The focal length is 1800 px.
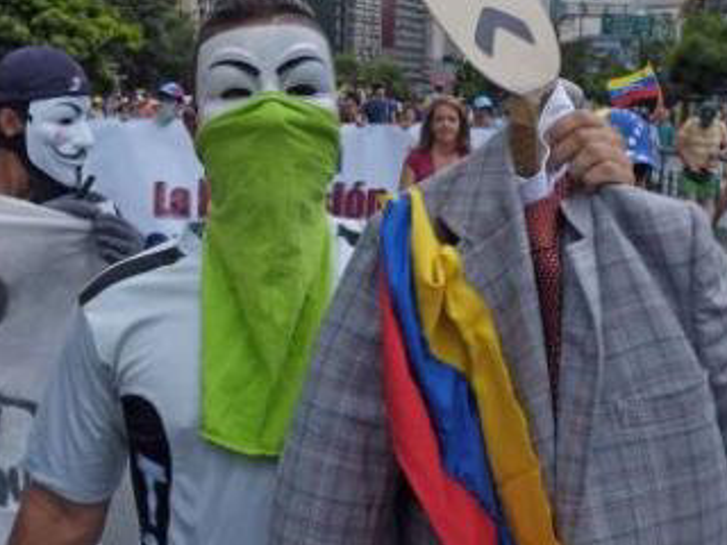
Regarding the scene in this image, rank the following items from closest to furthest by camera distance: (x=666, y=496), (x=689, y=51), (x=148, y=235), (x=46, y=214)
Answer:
(x=666, y=496) < (x=46, y=214) < (x=148, y=235) < (x=689, y=51)

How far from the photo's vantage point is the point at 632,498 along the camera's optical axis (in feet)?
5.87

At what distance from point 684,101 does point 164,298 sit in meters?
71.1

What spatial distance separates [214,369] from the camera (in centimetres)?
229

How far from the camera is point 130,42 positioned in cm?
6180

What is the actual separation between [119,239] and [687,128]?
40.4 ft

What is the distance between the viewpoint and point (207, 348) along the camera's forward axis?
2.31 m

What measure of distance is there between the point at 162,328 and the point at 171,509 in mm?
238

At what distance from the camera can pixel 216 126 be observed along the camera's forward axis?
2.41m

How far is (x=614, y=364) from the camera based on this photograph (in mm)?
1813

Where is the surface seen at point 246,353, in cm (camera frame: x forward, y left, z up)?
(229, 15, -10)

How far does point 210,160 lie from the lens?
242cm

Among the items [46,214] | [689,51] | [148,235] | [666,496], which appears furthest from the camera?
[689,51]

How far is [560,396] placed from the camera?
184 centimetres

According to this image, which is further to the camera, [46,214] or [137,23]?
[137,23]

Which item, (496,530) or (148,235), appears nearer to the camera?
(496,530)

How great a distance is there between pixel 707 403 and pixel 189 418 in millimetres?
734

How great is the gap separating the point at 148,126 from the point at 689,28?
6947cm

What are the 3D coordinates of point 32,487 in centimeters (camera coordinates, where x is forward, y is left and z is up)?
(246, 46, -30)

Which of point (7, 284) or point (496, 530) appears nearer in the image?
point (496, 530)

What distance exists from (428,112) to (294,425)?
9.04 m

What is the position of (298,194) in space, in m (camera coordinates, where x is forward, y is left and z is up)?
(2.36, 0.08, 0.10)

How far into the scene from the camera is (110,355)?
2.36 m
